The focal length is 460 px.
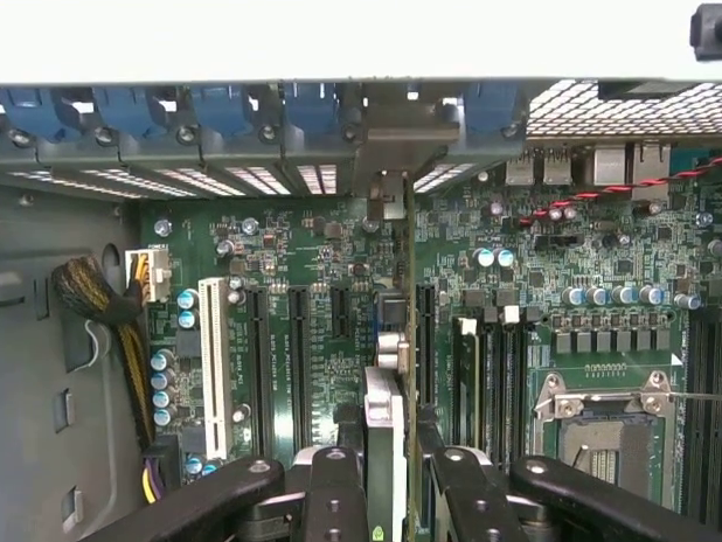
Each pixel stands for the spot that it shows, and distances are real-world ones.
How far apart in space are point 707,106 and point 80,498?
0.266 meters

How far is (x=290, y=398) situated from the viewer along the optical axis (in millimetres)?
230

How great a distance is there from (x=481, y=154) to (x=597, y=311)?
0.507 ft

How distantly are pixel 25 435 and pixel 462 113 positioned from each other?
0.167 metres

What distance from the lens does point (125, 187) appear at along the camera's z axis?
167 millimetres

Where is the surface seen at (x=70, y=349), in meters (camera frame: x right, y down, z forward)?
(-0.111, 0.030, 0.173)

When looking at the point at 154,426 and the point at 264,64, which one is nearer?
the point at 264,64

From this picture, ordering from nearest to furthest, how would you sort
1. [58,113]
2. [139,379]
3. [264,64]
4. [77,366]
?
[264,64]
[58,113]
[77,366]
[139,379]

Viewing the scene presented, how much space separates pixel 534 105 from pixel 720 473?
0.764ft

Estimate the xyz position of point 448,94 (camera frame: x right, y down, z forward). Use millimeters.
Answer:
(21, -43, 111)

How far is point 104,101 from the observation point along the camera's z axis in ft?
0.327

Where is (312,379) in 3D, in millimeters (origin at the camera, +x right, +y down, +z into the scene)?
(-24, 54, 230)

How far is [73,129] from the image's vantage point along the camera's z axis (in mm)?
107

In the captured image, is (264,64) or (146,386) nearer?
(264,64)

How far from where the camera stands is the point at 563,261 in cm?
23.3

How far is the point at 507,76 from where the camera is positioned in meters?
0.076

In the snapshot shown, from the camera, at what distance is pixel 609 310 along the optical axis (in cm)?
23.6

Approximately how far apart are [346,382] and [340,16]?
0.185m

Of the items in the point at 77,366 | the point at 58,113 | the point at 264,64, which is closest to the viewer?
the point at 264,64

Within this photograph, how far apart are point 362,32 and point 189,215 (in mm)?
171

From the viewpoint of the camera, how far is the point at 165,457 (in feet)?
0.692

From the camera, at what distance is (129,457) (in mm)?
214

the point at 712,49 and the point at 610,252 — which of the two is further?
the point at 610,252
